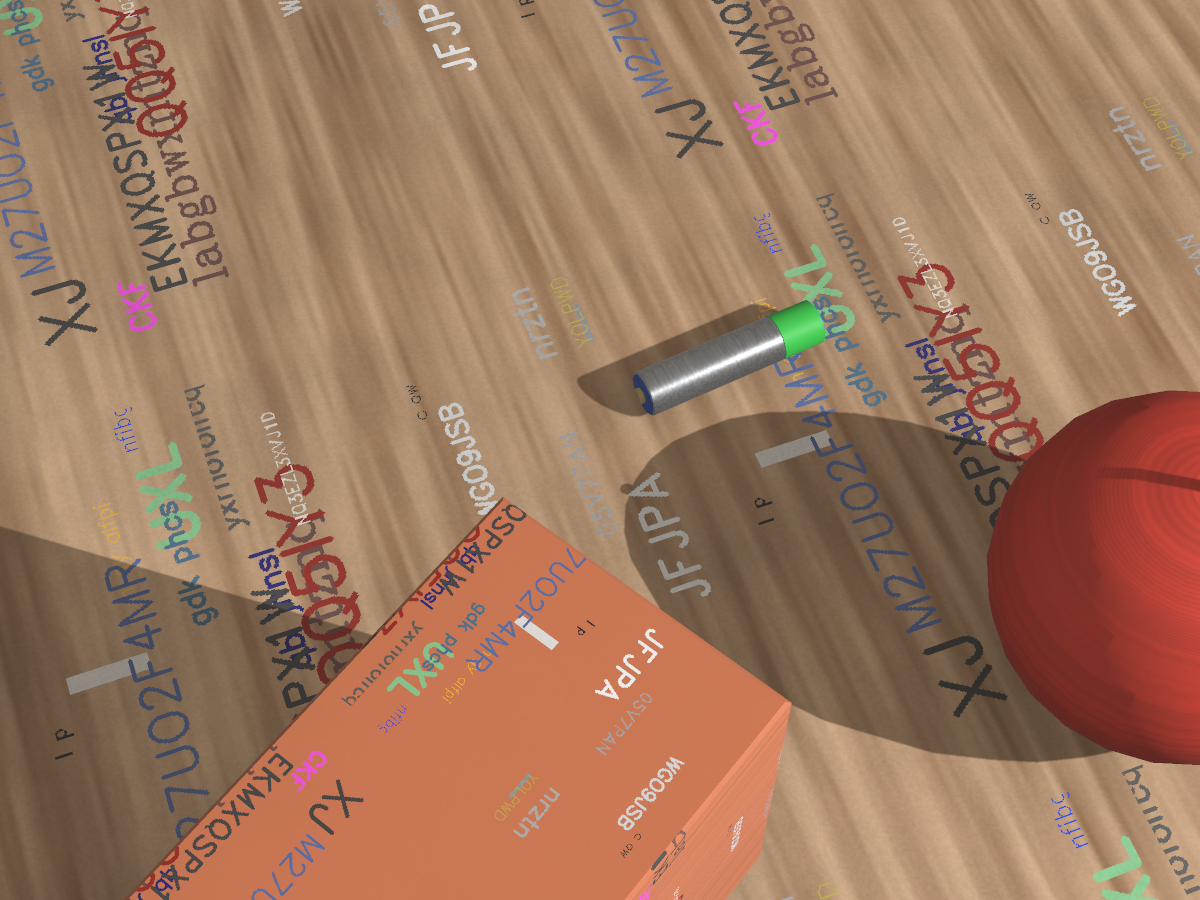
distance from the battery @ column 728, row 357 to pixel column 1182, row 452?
Looks like 11cm.

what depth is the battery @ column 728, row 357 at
The battery @ column 728, row 357 sits about 45cm away.

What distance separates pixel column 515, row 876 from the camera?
I'd estimate 32cm.

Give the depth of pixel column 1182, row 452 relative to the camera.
Depth: 38cm.

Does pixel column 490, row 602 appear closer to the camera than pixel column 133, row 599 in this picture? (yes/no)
Yes

